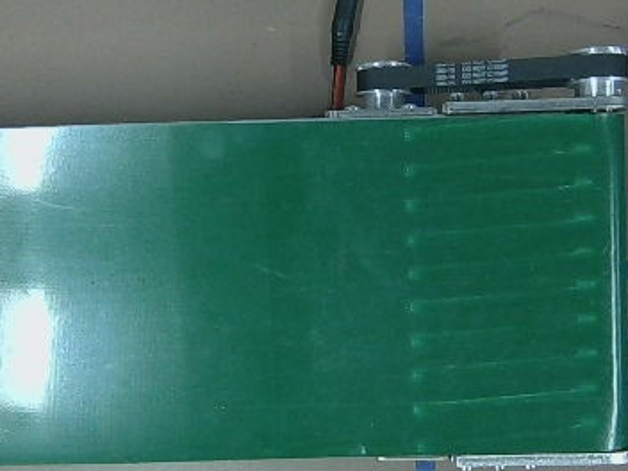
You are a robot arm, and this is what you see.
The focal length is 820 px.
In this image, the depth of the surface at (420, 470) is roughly 0.425 m.
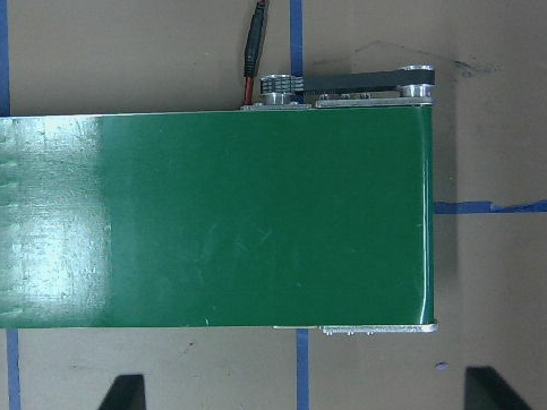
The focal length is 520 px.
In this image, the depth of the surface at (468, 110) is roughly 0.417 m.
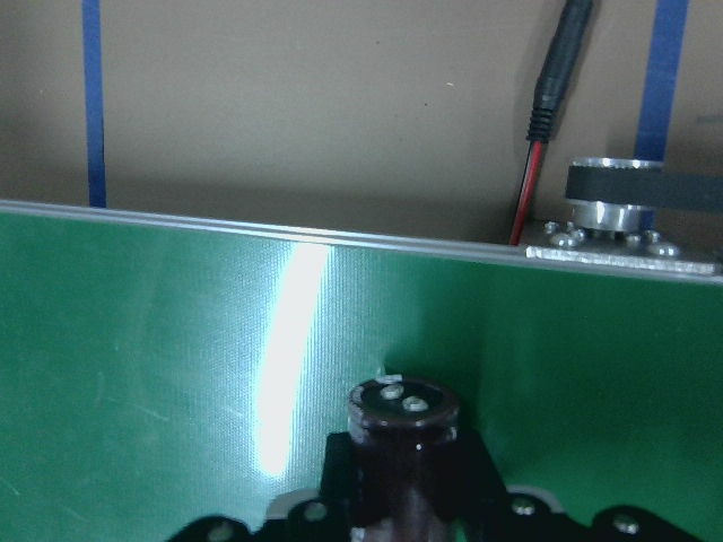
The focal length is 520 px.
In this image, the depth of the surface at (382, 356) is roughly 0.159 m.
